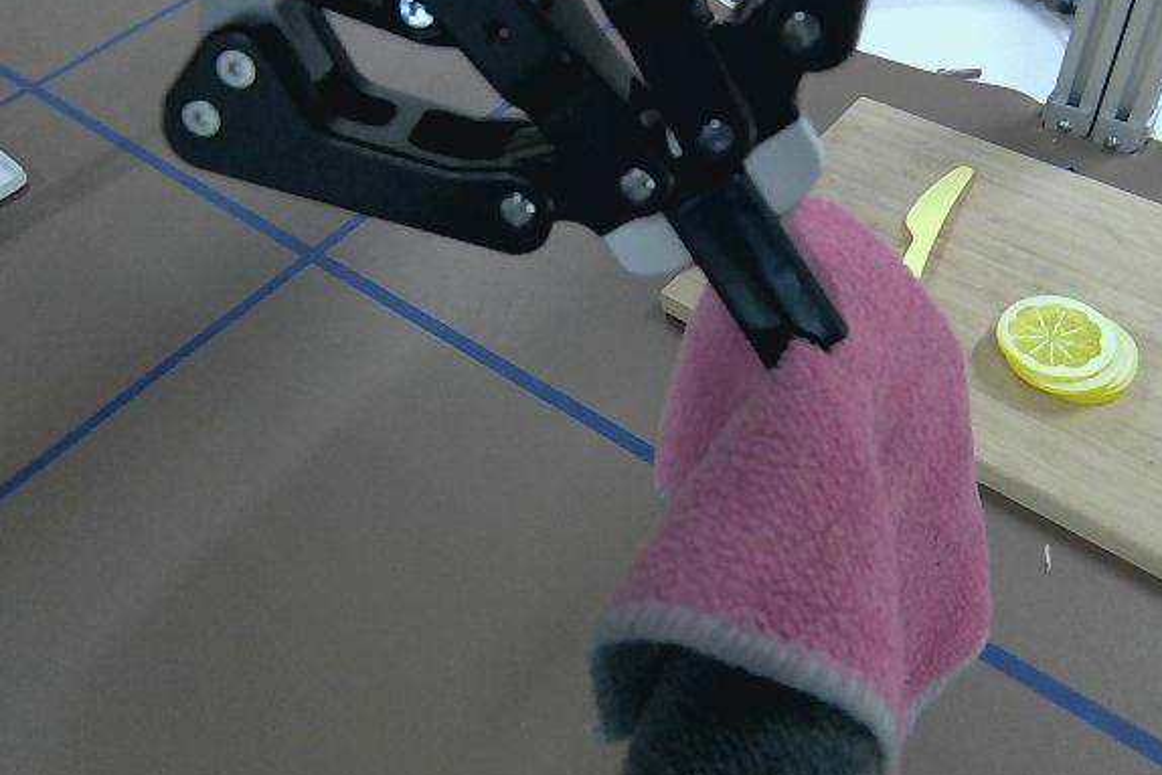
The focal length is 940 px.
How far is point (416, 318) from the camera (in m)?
0.600
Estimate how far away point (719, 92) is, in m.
0.154
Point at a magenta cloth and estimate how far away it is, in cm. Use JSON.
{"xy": [816, 561], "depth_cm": 16.3}
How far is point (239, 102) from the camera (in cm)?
15.2
